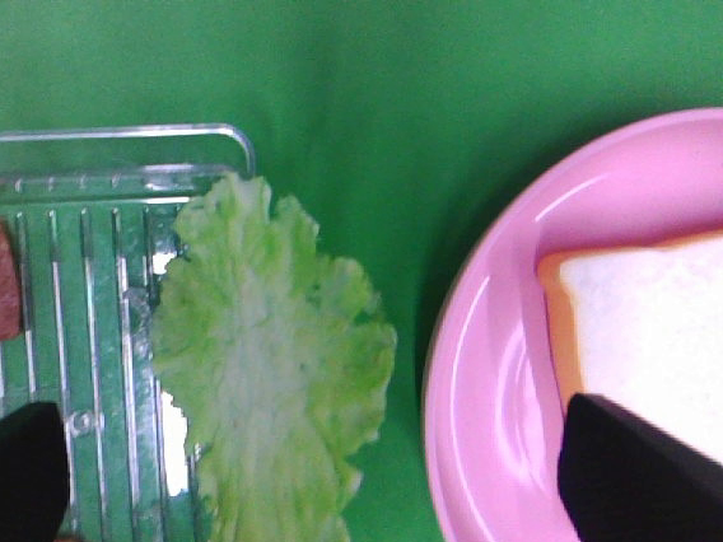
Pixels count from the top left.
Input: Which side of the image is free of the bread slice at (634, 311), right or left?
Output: left
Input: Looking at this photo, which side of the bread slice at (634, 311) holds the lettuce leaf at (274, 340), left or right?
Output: left
